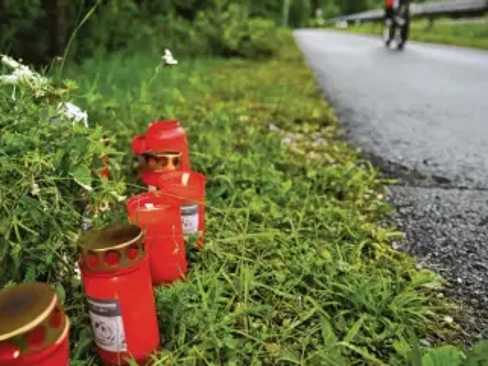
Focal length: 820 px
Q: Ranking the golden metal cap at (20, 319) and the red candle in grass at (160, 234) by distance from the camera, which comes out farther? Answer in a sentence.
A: Of the two, the golden metal cap at (20, 319) and the red candle in grass at (160, 234), the farther is the red candle in grass.
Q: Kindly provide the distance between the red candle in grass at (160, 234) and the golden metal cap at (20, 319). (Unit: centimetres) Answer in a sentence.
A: The vector from the red candle in grass at (160, 234) to the golden metal cap at (20, 319) has a length of 25 centimetres.
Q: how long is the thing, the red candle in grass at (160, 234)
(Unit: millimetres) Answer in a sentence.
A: A ruler laid along the red candle in grass at (160, 234) would read about 94 millimetres.
